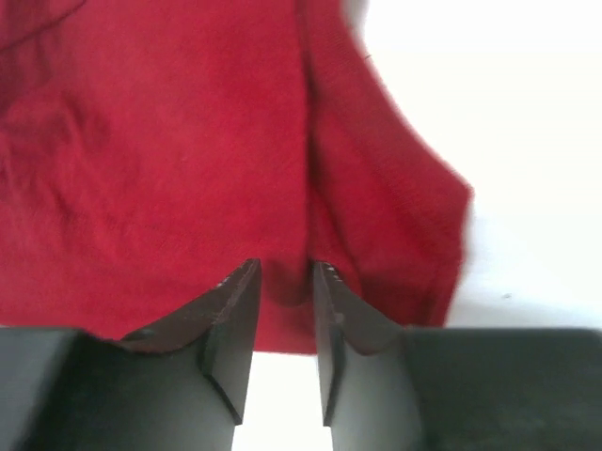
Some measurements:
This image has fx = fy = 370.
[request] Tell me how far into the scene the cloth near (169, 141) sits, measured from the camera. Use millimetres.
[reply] 176 millimetres.
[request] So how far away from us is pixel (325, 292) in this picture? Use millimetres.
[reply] 109 millimetres.
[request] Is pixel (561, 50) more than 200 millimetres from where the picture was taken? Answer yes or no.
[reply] No.
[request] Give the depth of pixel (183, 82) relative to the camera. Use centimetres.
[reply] 17 centimetres.
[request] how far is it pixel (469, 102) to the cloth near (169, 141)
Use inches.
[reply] 5 inches.
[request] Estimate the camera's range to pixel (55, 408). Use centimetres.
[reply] 3 centimetres.
